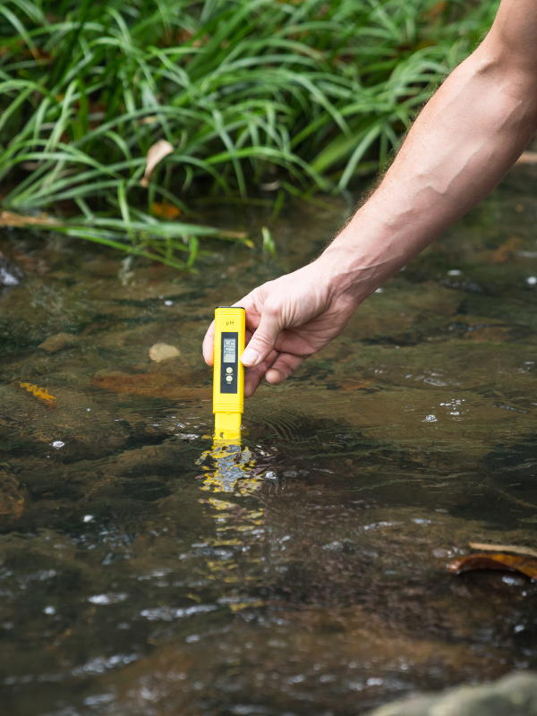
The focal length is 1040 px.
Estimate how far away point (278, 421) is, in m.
1.09
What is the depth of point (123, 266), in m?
1.50
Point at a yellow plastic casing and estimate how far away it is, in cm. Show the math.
Pixel: (227, 370)
Endpoints: (227, 438), (229, 308)
Size in pixels = sqrt((229 - 227)**2 + (438 - 308)**2) = 130 px
Physical size ~ 13.2 cm
Distance = focal length * physical size / size in pixels = 1040 * 13.2 / 130 = 105.6 cm
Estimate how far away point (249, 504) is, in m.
0.95
